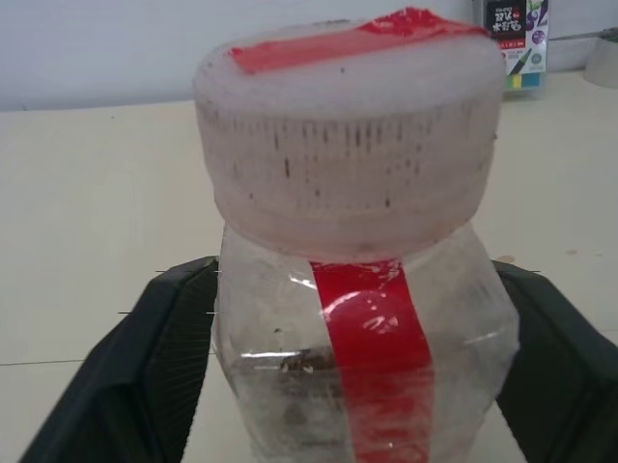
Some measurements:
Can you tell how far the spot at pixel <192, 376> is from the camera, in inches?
3.0 in.
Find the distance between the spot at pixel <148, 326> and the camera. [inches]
2.5 in.
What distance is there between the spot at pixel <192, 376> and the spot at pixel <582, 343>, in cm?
7.1 cm.
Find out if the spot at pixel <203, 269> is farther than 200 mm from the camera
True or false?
False.
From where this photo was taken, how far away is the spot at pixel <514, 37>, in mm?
410 mm.
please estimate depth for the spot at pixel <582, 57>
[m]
0.481 m.
